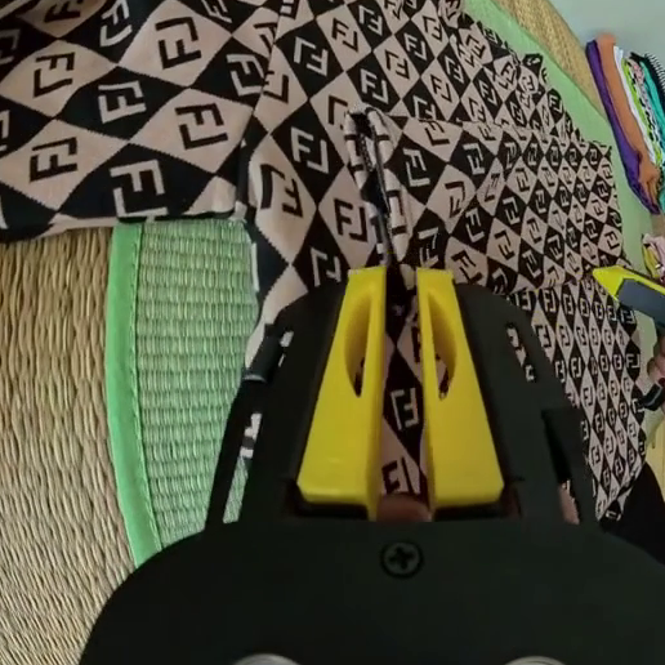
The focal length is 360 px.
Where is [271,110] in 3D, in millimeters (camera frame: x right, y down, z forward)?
(-38, -120, 178)

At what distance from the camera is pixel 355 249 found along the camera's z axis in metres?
0.21

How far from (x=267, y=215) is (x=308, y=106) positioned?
0.09 meters

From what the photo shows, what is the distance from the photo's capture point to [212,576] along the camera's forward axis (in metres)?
0.05

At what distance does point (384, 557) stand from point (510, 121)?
44.2 cm

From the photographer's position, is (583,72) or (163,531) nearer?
(163,531)

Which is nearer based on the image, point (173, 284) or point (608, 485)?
point (173, 284)

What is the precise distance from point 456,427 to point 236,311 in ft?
0.44

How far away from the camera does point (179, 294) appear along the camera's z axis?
0.547 feet

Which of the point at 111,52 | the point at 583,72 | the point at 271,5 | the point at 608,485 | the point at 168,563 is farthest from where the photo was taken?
the point at 583,72

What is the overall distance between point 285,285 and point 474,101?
0.31 m

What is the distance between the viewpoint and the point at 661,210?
0.79m

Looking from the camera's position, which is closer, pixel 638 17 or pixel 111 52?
pixel 111 52

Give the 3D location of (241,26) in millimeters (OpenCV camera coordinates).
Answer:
(-66, -186, 175)

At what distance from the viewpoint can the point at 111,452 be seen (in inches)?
5.73

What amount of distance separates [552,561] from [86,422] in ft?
0.56

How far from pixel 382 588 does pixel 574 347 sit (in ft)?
1.38

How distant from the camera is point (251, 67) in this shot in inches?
6.84

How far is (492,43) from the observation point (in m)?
0.34

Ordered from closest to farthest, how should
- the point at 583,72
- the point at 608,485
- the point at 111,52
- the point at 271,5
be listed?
1. the point at 111,52
2. the point at 271,5
3. the point at 608,485
4. the point at 583,72

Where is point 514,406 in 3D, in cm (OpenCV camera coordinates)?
(4.0, 1.7, 7.3)

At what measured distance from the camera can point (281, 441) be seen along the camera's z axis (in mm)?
76

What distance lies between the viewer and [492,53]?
32.4cm
